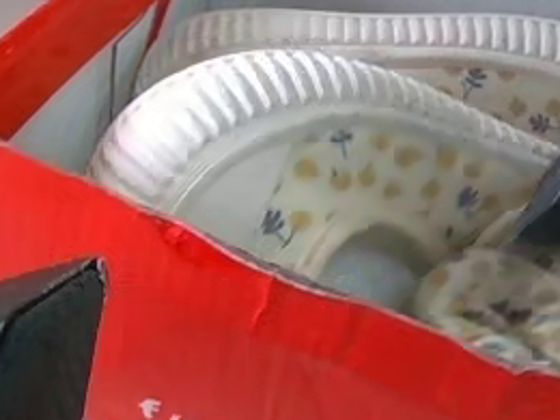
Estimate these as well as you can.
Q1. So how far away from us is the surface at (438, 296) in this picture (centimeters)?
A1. 18.9 centimeters

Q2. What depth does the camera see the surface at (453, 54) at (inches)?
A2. 8.7 inches

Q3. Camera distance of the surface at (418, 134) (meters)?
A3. 0.194 meters

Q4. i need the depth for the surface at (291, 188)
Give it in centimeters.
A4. 18.8 centimeters

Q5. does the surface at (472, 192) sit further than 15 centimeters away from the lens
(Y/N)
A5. Y

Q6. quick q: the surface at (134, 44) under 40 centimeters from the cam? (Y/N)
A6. Y

